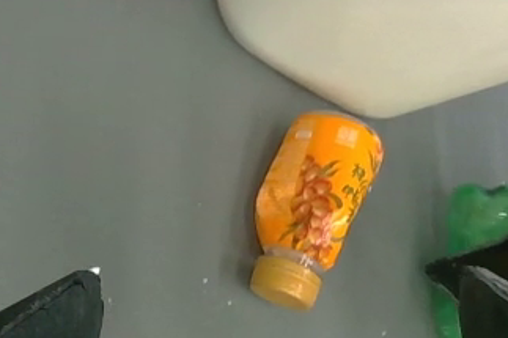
> If the orange bottle near 320,178 and the green bottle near 483,214 traded places, would the green bottle near 483,214 then be on the left or right of the orange bottle near 320,178 in the photo?
left
> If a strip of tape covers one side edge of the picture far enough to hide the orange bottle near 320,178 but not the green bottle near 483,214, which edge is it on: right or left?
left
